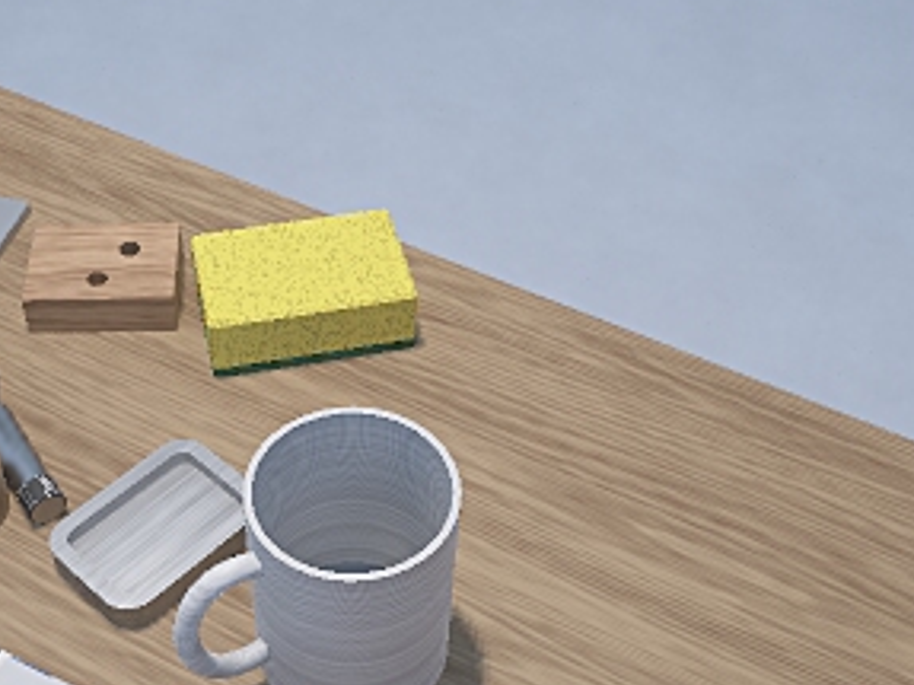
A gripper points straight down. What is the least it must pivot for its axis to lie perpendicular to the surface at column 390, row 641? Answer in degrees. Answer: Around 90 degrees
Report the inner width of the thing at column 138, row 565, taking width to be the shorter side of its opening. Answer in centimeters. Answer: Around 4.6 cm
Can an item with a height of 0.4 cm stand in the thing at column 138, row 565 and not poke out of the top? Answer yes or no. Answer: Yes
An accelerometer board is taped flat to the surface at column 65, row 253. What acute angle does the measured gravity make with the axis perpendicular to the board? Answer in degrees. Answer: Around 0 degrees
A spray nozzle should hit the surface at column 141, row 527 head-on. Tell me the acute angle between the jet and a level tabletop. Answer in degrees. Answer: Around 90 degrees
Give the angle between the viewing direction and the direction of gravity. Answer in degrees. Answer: Around 44 degrees
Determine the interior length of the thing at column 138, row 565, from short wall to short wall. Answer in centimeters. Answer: Around 7.2 cm
